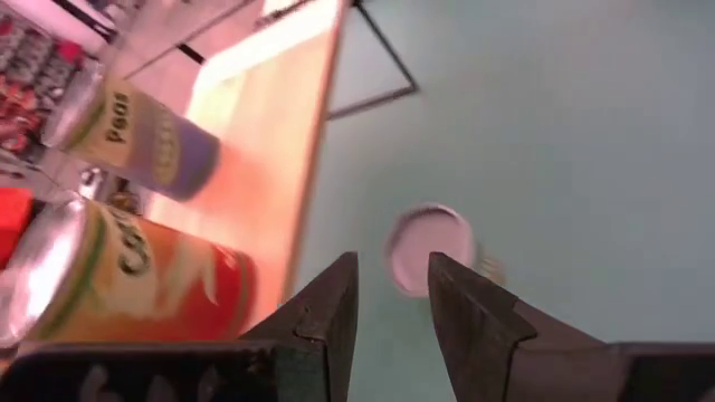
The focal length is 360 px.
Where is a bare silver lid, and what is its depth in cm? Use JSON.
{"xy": [43, 256], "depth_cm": 16.2}
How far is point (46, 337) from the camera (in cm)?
14.4
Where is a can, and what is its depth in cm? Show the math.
Position in the image: (115, 127)
Edges: (118, 174), (151, 97)
Size in the image = sqrt((151 - 118)**2 + (174 - 97)**2) = 84 px
Physical size ~ 6.2 cm
Depth = focal length * physical size / size in the image = 360 * 6.2 / 84 = 26.6 cm
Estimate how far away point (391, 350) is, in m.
0.309
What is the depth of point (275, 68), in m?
0.312
